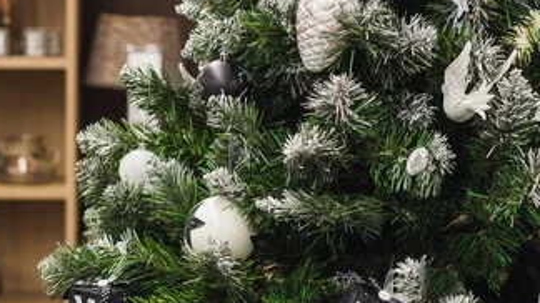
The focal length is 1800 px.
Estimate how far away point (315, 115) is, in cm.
171.3
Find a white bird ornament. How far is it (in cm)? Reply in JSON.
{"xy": [459, 87], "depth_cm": 167.0}
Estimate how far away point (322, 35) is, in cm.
169.8
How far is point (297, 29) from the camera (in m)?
1.73
